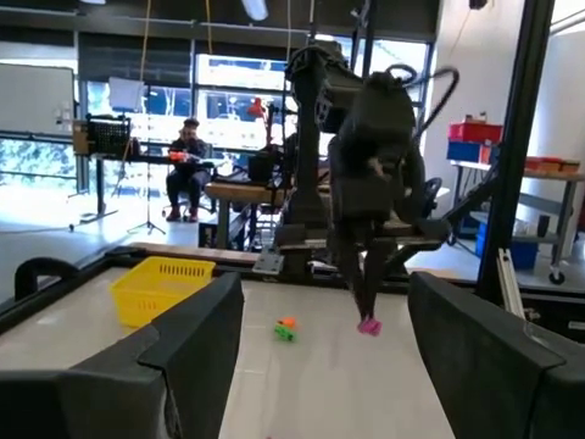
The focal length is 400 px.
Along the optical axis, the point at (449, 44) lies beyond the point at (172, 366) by 386.5 centimeters.
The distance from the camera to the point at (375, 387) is 46.8 centimeters.
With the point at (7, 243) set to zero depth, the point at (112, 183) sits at 72.0 centimeters.
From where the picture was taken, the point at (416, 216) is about 42.0 centimeters away.
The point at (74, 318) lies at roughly 56.6 centimeters from the camera.
